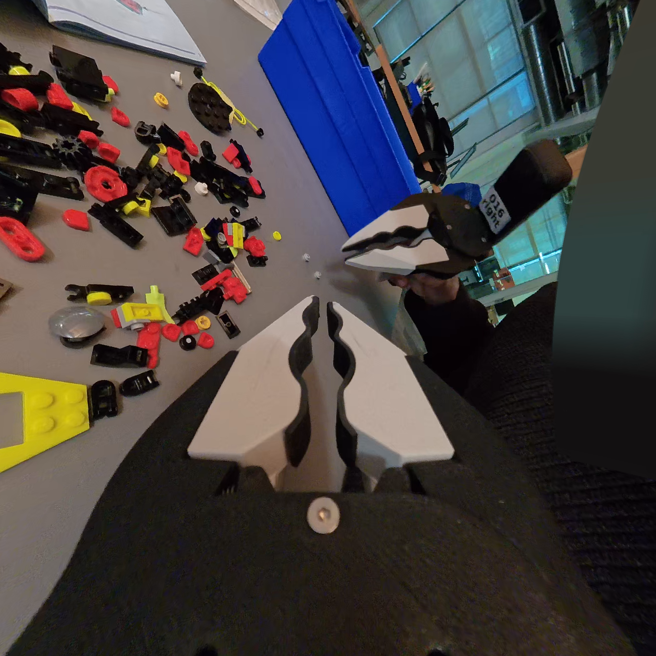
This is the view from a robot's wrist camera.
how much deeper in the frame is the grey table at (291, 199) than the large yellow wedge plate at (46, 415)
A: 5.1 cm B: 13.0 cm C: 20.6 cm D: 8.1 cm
C
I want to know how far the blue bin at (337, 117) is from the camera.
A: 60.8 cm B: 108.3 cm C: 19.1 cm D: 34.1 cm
D
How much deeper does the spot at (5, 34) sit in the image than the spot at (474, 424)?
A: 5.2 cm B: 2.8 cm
A
